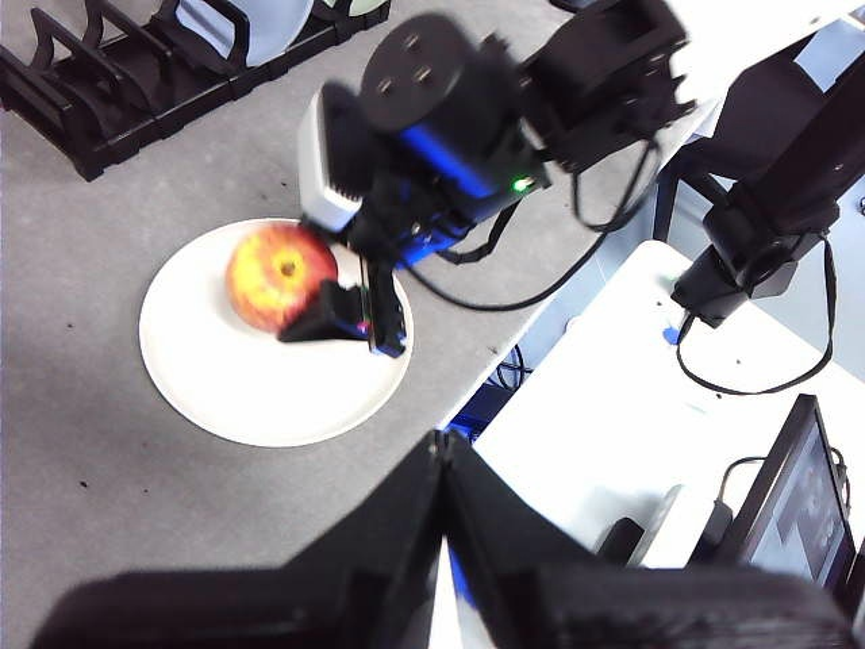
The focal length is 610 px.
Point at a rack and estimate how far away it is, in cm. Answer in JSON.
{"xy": [95, 95], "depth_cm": 51.9}
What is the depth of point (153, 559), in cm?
39.1
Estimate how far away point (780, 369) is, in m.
0.595
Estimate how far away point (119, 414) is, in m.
0.428
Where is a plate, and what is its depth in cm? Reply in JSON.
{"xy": [231, 392], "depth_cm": 44.8}
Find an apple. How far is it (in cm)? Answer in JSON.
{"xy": [277, 275], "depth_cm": 39.4}
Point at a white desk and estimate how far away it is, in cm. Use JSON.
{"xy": [635, 407], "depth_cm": 53.4}
